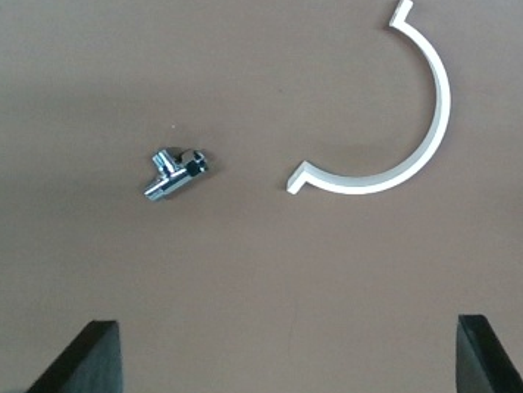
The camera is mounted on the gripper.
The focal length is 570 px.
fingertips to the white curved strip near column 309, row 174 under 20 centimetres? Return a boolean. false
